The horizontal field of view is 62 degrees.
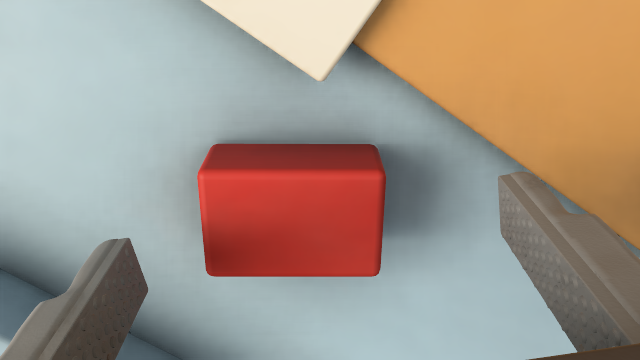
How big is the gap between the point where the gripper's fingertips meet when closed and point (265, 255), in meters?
0.024

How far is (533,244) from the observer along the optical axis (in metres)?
0.131

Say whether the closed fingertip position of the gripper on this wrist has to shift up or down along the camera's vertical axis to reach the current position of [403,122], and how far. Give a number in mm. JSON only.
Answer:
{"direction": "up", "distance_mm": 37}

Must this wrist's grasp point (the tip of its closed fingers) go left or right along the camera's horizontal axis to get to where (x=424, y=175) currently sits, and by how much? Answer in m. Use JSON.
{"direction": "right", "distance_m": 0.040}

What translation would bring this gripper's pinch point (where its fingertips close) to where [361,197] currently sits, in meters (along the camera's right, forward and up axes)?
(0.015, 0.006, 0.011)

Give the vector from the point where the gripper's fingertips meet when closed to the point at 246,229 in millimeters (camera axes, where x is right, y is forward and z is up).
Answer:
(-23, 11, 1)

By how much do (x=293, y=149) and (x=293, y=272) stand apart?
0.137 ft

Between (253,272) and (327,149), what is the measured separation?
0.049m

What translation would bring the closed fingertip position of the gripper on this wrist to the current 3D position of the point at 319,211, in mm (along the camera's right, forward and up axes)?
(1, 8, 7)

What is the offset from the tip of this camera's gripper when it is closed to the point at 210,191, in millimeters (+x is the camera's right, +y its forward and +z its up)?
(-33, 5, 13)

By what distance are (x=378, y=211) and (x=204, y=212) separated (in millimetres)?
56

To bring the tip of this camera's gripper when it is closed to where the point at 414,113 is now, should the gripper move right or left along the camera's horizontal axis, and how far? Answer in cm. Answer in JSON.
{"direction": "right", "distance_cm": 3.5}

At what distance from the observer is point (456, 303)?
8.72 inches

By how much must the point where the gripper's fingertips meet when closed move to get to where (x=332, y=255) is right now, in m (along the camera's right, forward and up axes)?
(0.006, 0.015, -0.008)

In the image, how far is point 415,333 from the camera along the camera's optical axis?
0.227m

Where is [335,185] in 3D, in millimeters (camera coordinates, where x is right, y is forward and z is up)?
(5, 169, -2)

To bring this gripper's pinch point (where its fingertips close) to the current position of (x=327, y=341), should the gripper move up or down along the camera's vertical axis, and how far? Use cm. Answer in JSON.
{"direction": "down", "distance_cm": 5.2}

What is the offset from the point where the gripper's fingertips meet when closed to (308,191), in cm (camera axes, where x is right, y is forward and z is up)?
(-0.2, 0.5, 1.3)

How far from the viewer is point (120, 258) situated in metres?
0.155

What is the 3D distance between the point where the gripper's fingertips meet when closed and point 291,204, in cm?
1.4
